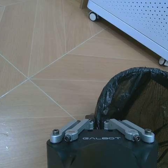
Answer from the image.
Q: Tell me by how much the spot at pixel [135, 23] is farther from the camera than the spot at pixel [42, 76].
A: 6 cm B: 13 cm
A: B
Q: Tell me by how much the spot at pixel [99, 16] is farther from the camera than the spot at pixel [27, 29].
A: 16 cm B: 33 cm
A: A
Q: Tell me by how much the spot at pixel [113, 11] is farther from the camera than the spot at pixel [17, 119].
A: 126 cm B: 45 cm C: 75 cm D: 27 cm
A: D
